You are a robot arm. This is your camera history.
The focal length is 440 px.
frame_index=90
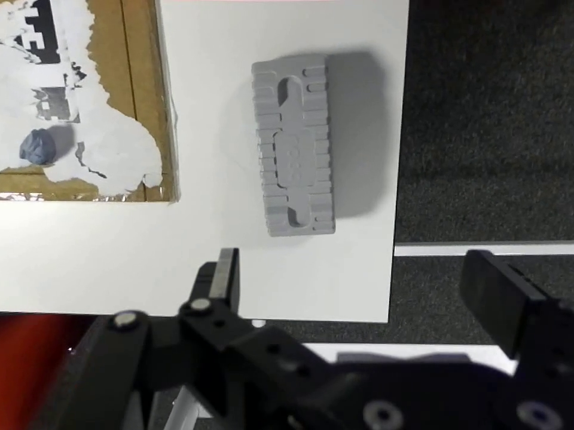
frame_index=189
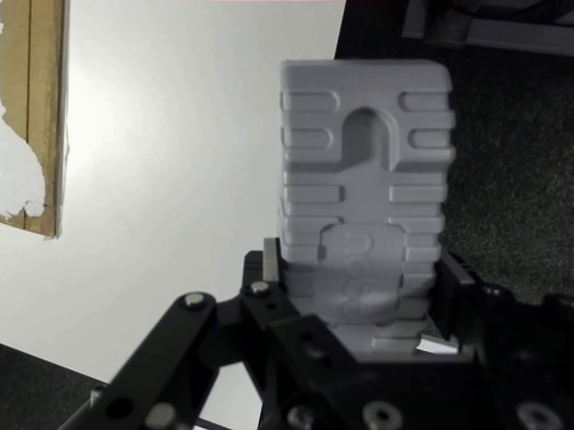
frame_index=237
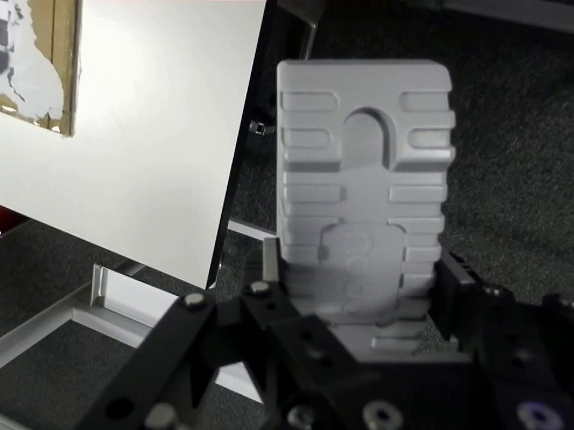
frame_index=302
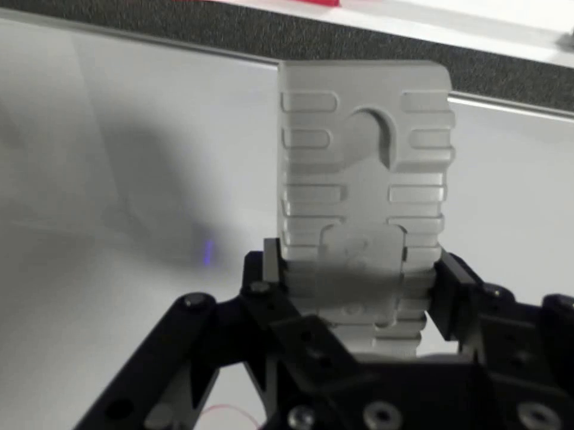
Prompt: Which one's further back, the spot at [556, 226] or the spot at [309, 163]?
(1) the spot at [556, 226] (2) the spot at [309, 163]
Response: 1

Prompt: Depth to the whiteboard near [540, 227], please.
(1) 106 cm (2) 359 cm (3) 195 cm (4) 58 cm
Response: 4

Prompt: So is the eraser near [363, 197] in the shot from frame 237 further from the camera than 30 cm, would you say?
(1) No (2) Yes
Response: 1

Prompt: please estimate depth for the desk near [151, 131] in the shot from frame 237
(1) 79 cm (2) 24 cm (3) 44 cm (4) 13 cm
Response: 3

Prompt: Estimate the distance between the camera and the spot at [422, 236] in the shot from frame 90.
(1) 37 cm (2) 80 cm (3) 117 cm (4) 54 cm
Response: 3

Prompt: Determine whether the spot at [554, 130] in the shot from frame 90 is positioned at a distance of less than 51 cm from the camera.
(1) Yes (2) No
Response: 2

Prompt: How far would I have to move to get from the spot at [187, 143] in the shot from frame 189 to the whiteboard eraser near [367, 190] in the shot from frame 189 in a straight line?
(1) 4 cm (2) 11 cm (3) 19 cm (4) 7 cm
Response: 3

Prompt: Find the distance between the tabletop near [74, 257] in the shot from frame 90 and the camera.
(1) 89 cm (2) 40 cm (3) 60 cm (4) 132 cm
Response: 2

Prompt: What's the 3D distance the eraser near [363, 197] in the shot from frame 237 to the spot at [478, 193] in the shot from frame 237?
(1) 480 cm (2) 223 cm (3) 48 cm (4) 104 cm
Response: 4

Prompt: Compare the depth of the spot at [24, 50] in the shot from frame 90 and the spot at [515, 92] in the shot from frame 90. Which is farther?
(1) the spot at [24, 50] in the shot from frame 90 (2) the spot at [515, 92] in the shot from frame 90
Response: 2

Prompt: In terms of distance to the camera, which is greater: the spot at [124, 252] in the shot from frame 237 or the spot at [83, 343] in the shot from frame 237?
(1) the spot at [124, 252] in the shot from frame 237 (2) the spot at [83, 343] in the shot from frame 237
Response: 2

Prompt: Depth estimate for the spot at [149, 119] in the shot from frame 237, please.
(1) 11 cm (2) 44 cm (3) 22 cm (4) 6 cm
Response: 2

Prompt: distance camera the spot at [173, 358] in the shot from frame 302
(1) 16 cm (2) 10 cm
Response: 2

